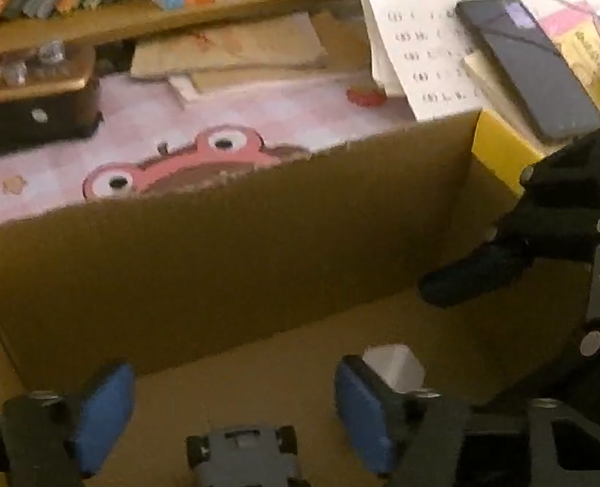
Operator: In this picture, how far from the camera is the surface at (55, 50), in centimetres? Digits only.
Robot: 39.3
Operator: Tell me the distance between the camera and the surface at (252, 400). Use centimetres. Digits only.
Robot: 26.5
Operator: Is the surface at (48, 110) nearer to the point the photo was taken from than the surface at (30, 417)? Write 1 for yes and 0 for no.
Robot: 0
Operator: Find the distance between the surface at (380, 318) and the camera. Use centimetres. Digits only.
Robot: 30.5
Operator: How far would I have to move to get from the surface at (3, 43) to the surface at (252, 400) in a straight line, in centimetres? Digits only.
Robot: 42.5
